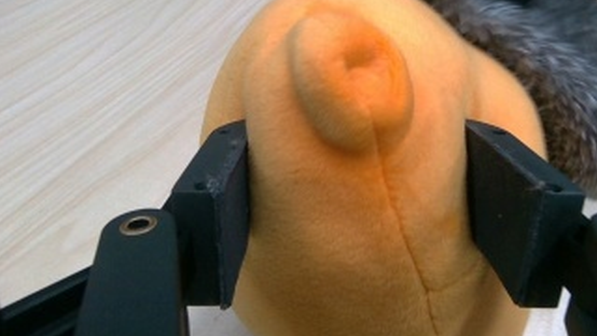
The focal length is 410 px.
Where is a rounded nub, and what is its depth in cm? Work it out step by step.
Position in the image: (349, 71)
Edges: (340, 13), (362, 148)
Span in the image = sqrt((362 - 340)^2 + (148 - 13)^2) = 137 px
True span: about 2.7 cm
Depth = focal length * true span / span in the image = 410 * 2.7 / 137 = 8.1 cm
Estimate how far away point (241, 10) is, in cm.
32.8
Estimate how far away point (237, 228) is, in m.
0.080
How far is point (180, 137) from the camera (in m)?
0.229
